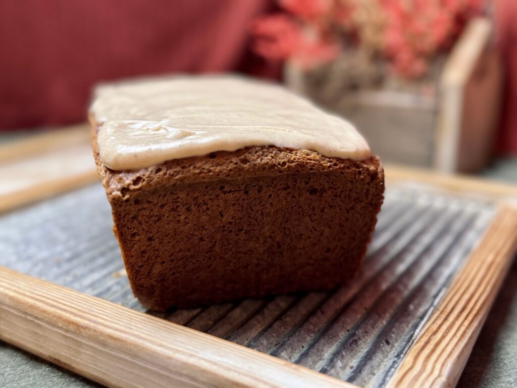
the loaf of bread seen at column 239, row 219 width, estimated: 11.3 centimetres.
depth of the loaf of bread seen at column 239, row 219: 32.1 centimetres.
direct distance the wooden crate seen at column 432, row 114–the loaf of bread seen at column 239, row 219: 23.8 centimetres.
